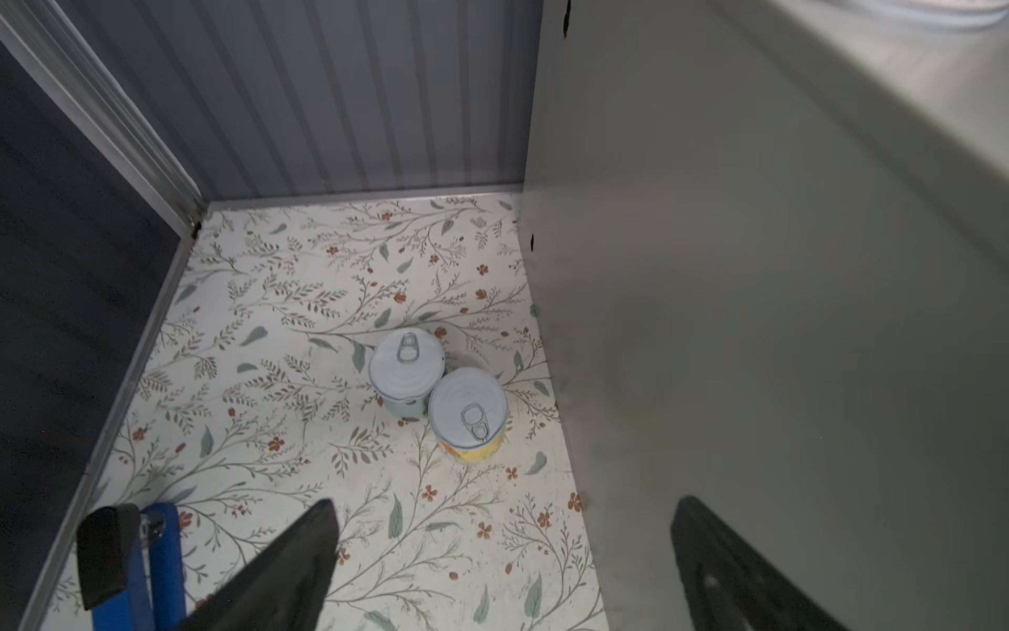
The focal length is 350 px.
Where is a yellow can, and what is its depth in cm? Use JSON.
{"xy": [467, 406], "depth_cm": 33.4}
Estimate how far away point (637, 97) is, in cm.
17.9
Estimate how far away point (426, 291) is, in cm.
47.2
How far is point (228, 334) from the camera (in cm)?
42.5
